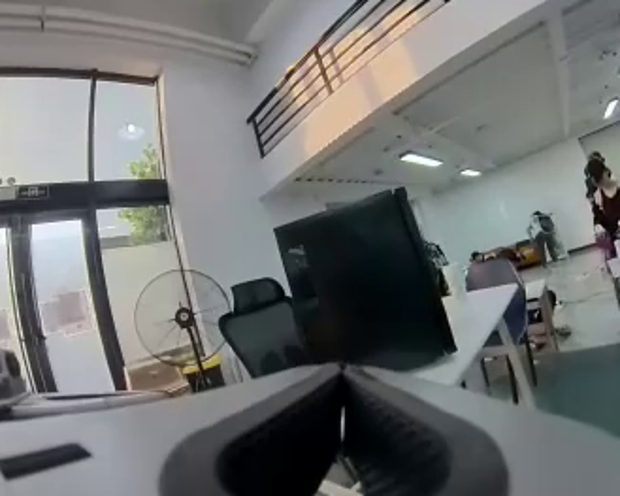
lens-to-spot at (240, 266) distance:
12.1 feet.
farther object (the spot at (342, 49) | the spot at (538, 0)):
The spot at (342, 49).
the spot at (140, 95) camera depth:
11.6 feet.
